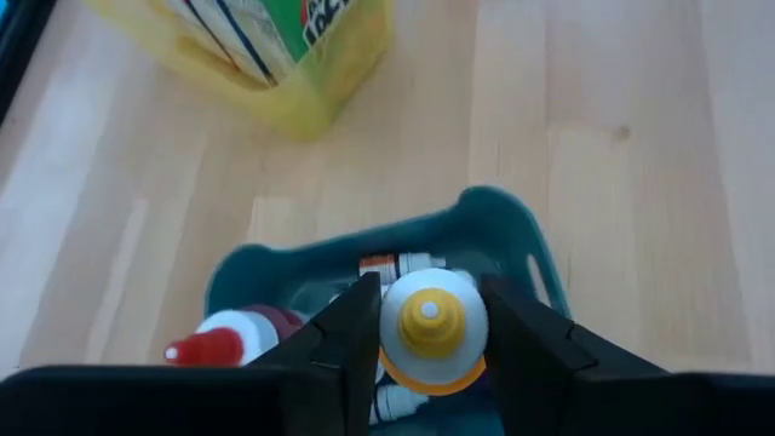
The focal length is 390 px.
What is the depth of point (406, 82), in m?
0.27
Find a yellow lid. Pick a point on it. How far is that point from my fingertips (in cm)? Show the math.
Where the fingertips would meet: pixel (427, 290), depth ~ 11.0 cm
Yellow lid: pixel (431, 316), depth ~ 8.6 cm
Ahead = object depth - fingertip depth = 8.6 - 11.0 = -2.4 cm
Right of the fingertips ~ -0.1 cm
Down from the fingertips ~ 0.2 cm
Total distance = sqrt(ahead**2 + right**2 + down**2) = sqrt((-2.4)**2 + (-0.1)**2 + 0.2**2) = 2.4 cm
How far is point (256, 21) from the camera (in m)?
0.19
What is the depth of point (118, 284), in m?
0.26
